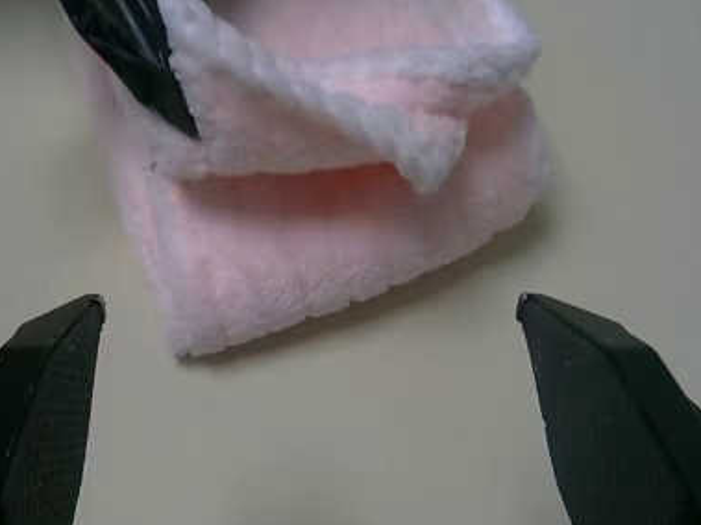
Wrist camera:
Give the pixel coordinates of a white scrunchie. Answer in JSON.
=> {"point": null}
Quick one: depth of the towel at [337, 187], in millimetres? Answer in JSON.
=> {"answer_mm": 254}
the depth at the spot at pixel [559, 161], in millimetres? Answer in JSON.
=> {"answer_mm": 302}
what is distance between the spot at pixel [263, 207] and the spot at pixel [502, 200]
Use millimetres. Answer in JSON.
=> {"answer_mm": 83}
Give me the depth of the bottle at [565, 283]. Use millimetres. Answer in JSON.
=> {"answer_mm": null}
